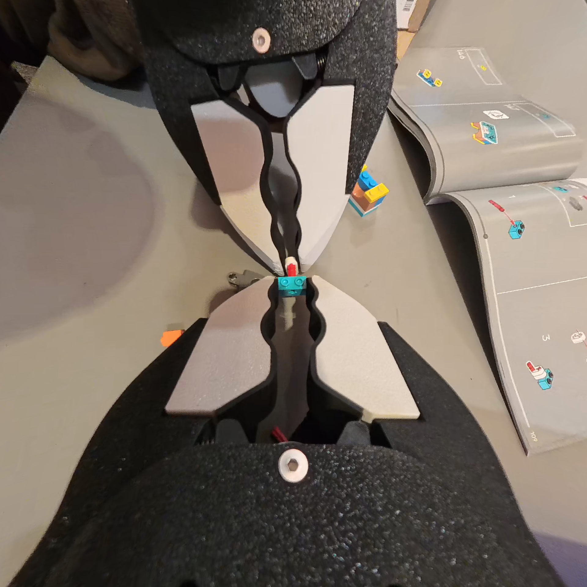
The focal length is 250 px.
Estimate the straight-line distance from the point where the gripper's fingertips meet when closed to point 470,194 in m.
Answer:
0.140

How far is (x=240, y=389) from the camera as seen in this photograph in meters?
0.068

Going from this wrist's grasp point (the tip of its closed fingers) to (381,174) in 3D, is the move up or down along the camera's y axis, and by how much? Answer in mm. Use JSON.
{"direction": "up", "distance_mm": 89}

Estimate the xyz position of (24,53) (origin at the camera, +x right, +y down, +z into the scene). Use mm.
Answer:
(-222, -198, 204)

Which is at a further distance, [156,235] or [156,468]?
[156,235]

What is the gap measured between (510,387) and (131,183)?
0.287 m

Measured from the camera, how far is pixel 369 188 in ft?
0.577

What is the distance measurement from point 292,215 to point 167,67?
0.105m

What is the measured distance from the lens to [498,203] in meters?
0.165

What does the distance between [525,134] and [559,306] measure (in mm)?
136

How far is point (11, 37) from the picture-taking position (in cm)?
19.3

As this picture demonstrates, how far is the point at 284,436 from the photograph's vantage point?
0.134 m

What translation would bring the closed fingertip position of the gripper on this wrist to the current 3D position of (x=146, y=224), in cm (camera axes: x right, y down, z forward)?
(-10.0, -3.9, 2.4)

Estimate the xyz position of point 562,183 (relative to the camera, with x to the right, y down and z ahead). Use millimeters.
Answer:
(199, -82, 183)

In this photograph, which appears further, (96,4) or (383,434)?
(96,4)

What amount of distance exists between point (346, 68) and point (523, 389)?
0.200 meters

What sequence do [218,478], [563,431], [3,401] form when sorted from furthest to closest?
[563,431] → [3,401] → [218,478]

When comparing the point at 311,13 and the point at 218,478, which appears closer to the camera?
the point at 218,478

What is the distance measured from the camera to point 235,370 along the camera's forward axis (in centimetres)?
7.4

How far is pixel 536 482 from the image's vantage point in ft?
0.468

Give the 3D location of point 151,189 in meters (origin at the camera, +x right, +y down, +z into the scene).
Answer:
(-0.102, -0.075, 0.177)

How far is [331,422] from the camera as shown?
2.89 inches

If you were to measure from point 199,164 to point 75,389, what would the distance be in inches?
5.38

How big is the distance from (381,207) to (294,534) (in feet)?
0.644

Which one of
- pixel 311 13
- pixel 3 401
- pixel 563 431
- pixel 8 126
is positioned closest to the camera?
pixel 311 13

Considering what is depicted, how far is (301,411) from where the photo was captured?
0.143m

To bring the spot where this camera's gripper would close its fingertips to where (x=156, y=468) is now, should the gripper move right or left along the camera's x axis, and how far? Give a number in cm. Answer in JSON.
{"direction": "left", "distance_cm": 2.7}
